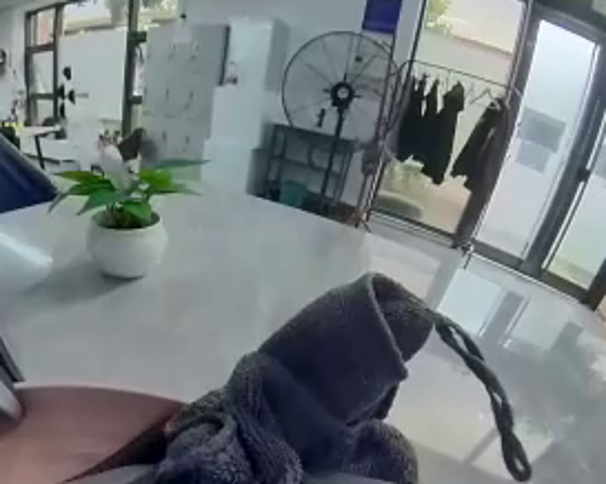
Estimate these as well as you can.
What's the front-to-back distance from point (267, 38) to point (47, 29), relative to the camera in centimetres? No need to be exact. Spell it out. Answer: one hundred twenty-two centimetres
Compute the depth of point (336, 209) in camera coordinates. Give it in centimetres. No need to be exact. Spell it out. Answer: three hundred thirteen centimetres
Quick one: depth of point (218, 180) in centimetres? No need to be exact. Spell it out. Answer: three hundred fifteen centimetres
